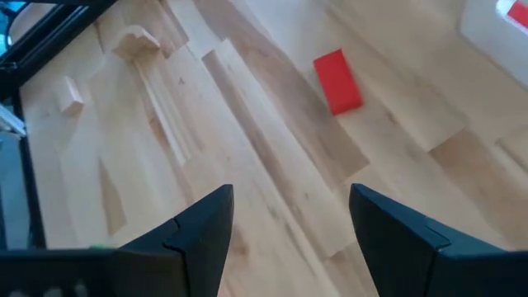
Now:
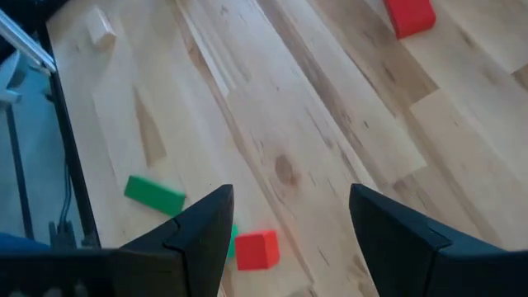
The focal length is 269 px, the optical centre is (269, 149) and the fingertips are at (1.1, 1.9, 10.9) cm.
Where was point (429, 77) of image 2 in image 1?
[361, 153]
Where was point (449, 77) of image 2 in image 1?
[378, 153]
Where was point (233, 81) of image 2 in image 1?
[189, 150]
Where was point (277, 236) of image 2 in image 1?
out of view
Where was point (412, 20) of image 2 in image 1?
[343, 98]
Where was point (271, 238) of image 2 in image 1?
out of view
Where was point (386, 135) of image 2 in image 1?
[324, 207]
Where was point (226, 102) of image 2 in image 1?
[182, 172]
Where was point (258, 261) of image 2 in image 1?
out of view
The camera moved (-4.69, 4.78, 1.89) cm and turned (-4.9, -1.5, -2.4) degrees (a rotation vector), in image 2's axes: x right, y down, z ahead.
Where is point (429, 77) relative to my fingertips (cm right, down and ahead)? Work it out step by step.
Same point in image 1: (361, 153)
Lens distortion: small
Corrected for the turn = (361, 153) rotated by (4.9, 1.5, 2.4) degrees = (369, 134)
Disparity in x = 369 - 429 = -60 px
Pixels from centre = 369 - 269 = 100 px
Depth = (focal length * move right - pixels from centre * move ahead) / disparity = (269 * (-4.69) - 100 * 1.89) / (-60) = (-1261.61 - 189) / (-60) = -1450.61 / (-60) = 24.2 cm
Right of the camera: about 14.6 cm
Down from the camera: about -6.5 cm
Offset = (right, down, depth) - fingertips = (14.6, -6.5, 24.2) - (1.1, 1.9, 10.9) = (13.5, -8.4, 13.3) cm
Would closing now pinch that exact spot? no
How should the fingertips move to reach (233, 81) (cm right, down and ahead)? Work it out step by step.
Same point in image 1: (189, 150)
Lens distortion: small
Corrected for the turn = (189, 150) rotated by (4.9, 1.5, 2.4) degrees = (197, 124)
Disparity in y = 124 - 81 = 43 px
Pixels from centre = 124 - 149 = -25 px
Depth = (focal length * move down - pixels from centre * move ahead) / disparity = (269 * 4.78 - (-25) * 1.89) / 43 = (1285.82 - (-47.25)) / 43 = 1333.07 / 43 = 31.0 cm
Right of the camera = (x - centre x) * depth / focal length = (233 - 269) * 31.0 / 269 = -4.1 cm
Down from the camera = (y - centre y) * depth / focal length = (81 - 149) * 31.0 / 269 = -7.8 cm
Offset = (right, down, depth) - fingertips = (-4.1, -7.8, 31.0) - (1.1, 1.9, 10.9) = (-5.2, -9.7, 20.1) cm
Would closing now pinch that exact spot? no
